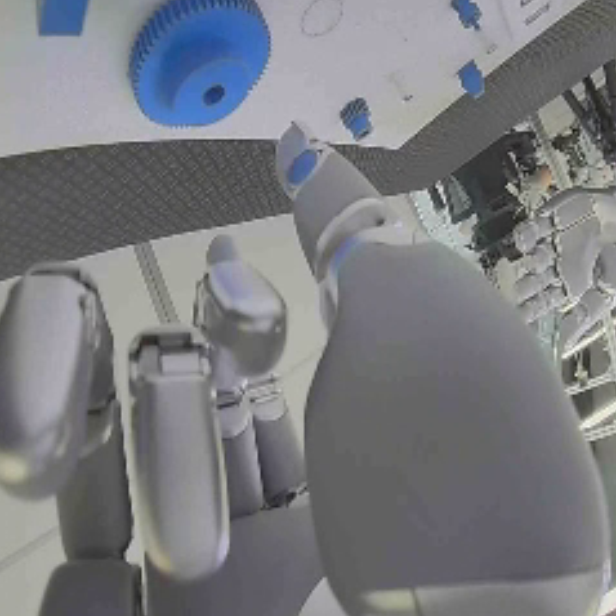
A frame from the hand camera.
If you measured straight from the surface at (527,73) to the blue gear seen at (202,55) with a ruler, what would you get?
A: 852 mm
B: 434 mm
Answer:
B
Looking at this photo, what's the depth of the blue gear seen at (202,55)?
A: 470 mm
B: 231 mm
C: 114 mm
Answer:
C
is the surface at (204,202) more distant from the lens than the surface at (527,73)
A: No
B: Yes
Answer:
A
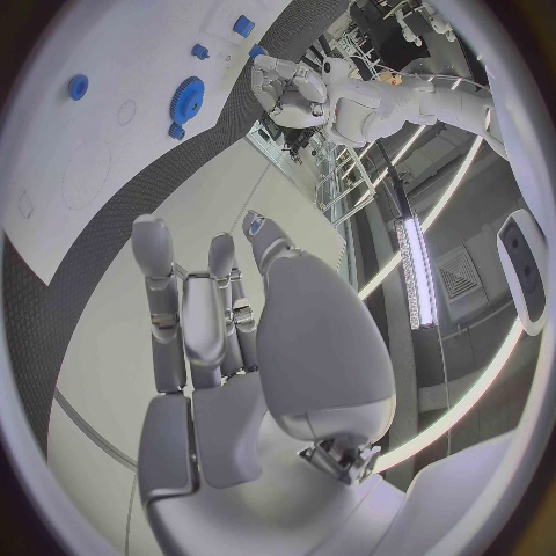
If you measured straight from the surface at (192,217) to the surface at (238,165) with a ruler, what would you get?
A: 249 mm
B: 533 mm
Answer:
B
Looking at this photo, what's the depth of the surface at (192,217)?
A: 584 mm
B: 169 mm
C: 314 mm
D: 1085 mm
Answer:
D
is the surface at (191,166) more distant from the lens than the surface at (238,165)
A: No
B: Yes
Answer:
A
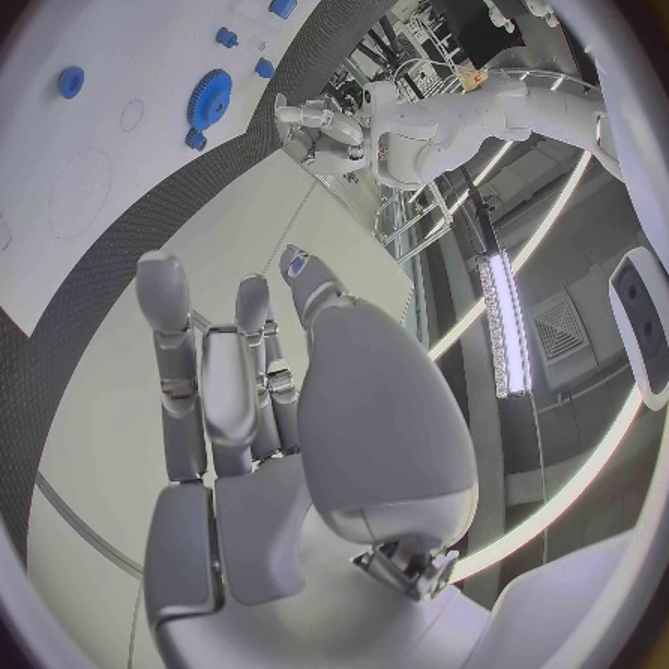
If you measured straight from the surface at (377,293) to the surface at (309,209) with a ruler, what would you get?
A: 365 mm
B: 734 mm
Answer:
B
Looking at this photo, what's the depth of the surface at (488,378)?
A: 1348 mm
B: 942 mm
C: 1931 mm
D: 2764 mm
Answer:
C
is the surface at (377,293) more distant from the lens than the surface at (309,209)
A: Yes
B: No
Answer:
A
